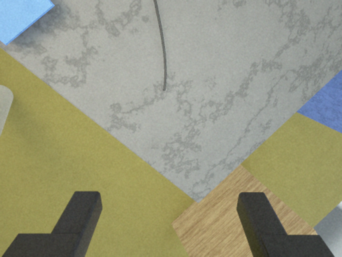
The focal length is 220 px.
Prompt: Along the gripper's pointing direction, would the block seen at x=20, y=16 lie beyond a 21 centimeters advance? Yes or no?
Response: No.

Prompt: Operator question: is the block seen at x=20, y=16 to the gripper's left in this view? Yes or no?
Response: Yes.

